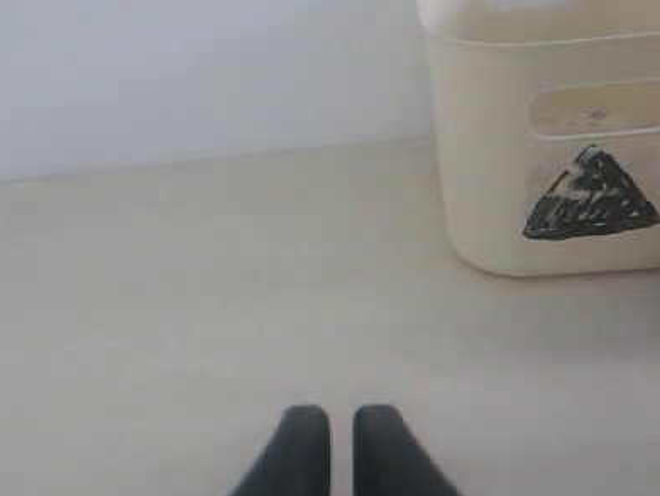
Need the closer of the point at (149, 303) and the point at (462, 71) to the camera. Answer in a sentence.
Comparing the point at (149, 303) with the point at (462, 71), the nearer to the camera is the point at (462, 71).
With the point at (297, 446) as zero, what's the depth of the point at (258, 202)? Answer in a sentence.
Subtracting the depth of the point at (297, 446) from that of the point at (258, 202) gives 505mm.
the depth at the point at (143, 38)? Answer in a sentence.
In this image, the depth of the point at (143, 38) is roughly 626mm.
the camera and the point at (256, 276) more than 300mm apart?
yes
